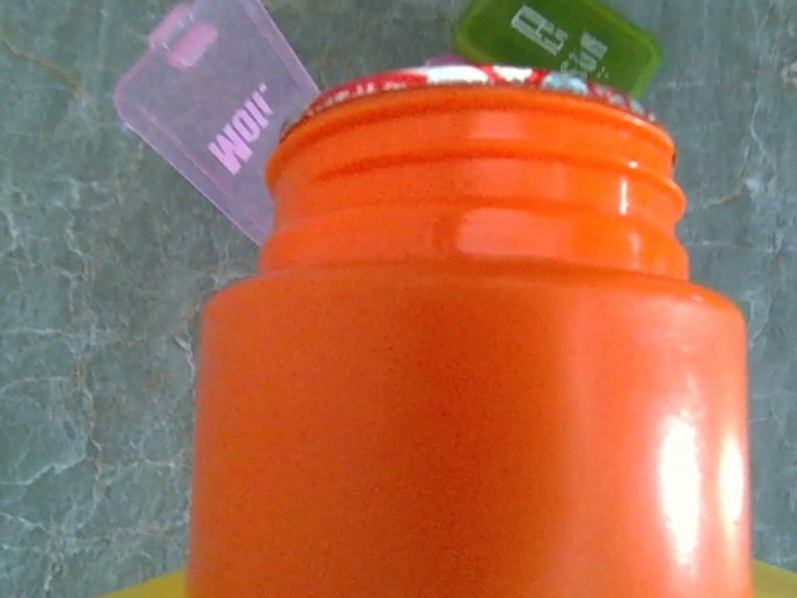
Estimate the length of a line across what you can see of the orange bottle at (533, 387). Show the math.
Physical size: about 5.4 cm
Endpoints: (199, 387), (746, 387)
Size in pixels = 746 - 199 = 547 px
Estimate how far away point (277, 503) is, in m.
0.05
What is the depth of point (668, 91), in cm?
15.7
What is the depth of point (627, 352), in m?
0.05
